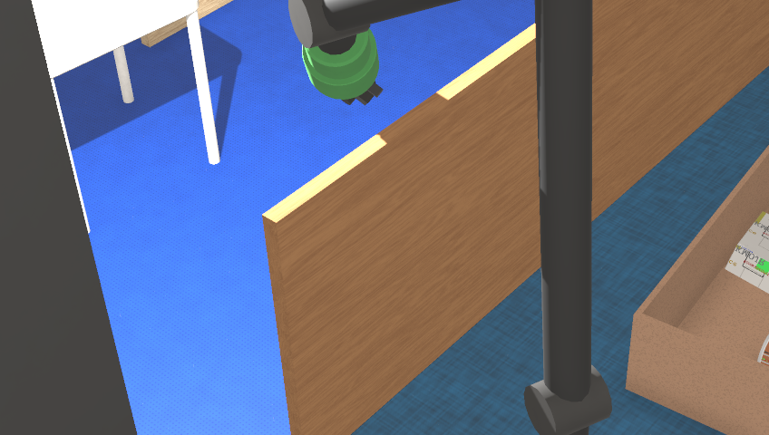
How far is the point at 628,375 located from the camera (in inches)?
59.60

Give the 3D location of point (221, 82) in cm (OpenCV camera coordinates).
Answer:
(-43.7, -36.2, 352.1)

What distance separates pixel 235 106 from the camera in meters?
3.432

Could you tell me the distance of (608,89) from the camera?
5.720ft

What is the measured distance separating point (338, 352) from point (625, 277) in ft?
1.357

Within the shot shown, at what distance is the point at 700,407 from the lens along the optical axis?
147.2 centimetres

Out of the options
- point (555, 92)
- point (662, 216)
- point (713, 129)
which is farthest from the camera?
point (713, 129)

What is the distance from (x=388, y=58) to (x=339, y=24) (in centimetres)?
231.8

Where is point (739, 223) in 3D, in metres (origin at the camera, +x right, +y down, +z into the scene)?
(0.452, 0.008, 1.671)

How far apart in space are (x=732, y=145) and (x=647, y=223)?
0.222 metres

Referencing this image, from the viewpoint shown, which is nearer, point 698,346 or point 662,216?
point 698,346

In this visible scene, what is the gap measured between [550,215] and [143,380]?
1703mm

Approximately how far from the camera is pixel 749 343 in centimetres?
157.4

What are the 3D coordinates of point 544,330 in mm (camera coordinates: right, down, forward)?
(150, 106, 1230)

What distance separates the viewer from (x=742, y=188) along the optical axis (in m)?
1.622

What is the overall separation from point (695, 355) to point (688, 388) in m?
0.053

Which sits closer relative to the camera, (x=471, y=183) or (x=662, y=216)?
(x=471, y=183)

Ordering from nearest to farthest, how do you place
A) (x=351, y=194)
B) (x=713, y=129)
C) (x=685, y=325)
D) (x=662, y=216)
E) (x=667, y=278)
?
(x=351, y=194)
(x=667, y=278)
(x=685, y=325)
(x=662, y=216)
(x=713, y=129)

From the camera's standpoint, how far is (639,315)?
4.763 ft

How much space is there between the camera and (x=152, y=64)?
11.824 feet

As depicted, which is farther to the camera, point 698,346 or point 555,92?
point 698,346

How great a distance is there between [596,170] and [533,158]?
7.43 inches

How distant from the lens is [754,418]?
143.0 cm
